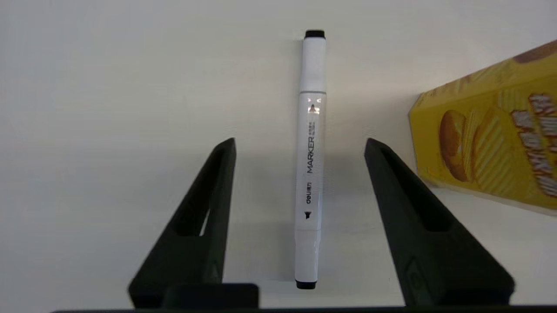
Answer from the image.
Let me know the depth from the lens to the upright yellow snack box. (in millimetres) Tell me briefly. Roughly 106 millimeters from the viewpoint.
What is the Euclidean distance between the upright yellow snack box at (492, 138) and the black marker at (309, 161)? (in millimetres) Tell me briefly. Approximately 91 millimeters.
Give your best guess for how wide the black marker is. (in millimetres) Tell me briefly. Around 16 millimeters across.
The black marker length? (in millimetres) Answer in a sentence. I make the black marker about 163 millimeters.
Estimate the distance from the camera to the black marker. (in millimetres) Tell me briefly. 171 millimeters.
